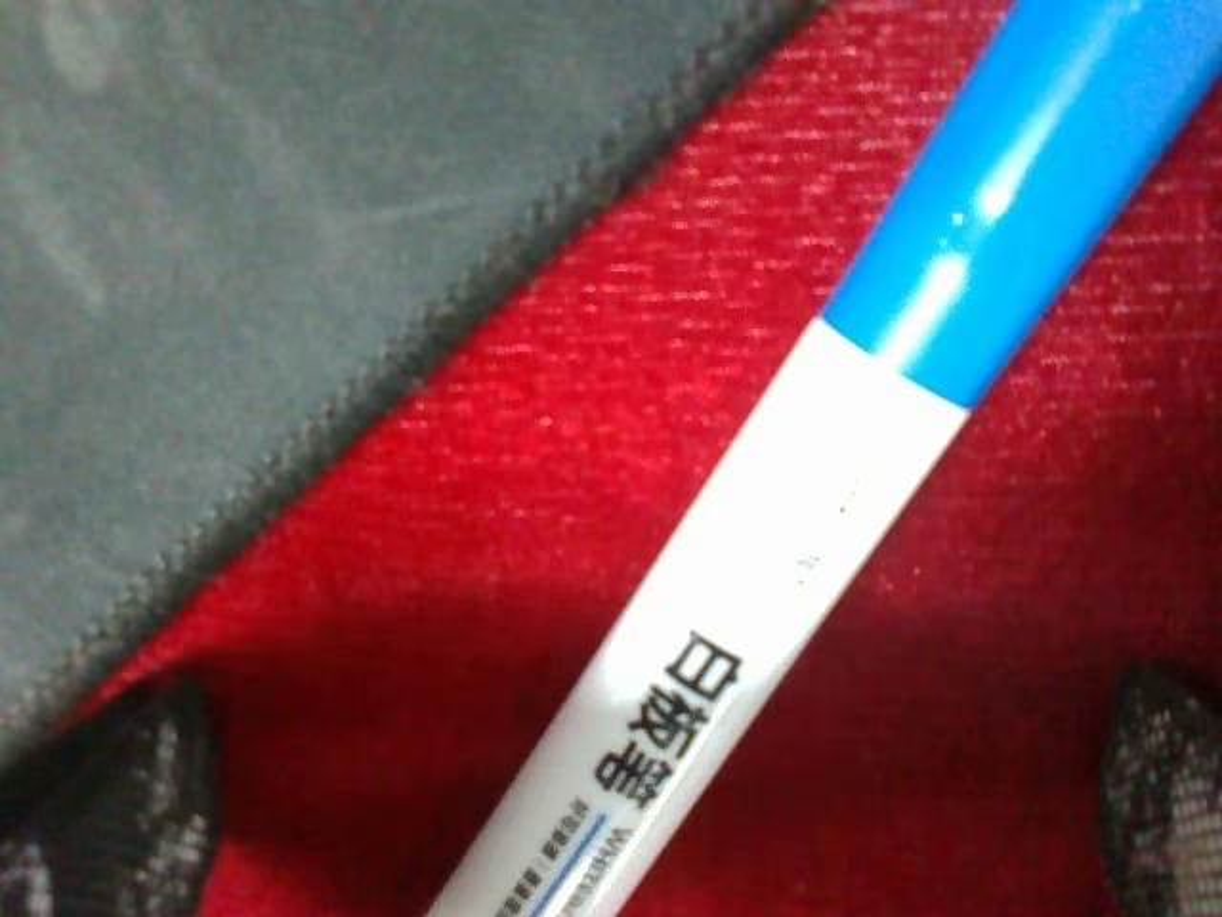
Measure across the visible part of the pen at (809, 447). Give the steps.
Actual span ≈ 1.5 cm
Edge pixels: (755, 409), (901, 513)
Apparent span = √((901 - 755)² + (513 - 409)²) = 179 px
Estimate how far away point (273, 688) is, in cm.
12.1
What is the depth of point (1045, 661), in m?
0.120
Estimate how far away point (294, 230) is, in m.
0.100
